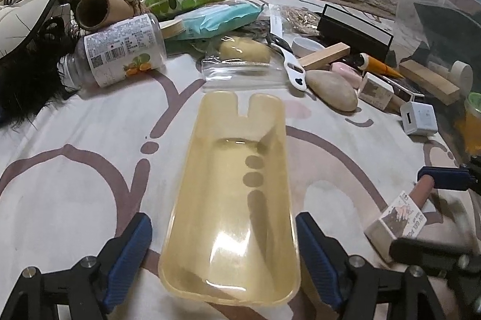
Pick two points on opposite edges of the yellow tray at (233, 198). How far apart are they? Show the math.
Physical size ~ 5.9 cm
Edge pixels: (176, 196), (290, 200)
Apparent size = sqrt((290 - 176)**2 + (200 - 196)**2) = 114 px
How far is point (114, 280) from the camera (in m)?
0.068
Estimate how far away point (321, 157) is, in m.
0.159
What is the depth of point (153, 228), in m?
0.117
